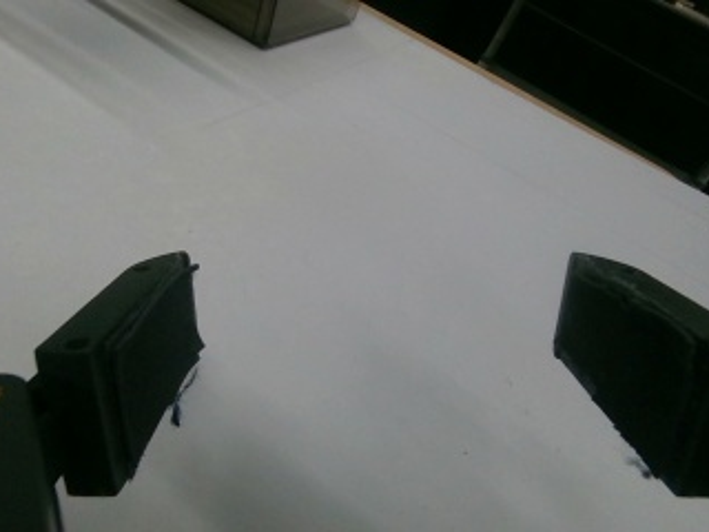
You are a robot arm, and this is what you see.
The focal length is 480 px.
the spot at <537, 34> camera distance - 146 cm
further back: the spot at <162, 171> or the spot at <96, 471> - The spot at <162, 171>
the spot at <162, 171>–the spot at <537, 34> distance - 157 cm
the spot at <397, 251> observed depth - 21 cm
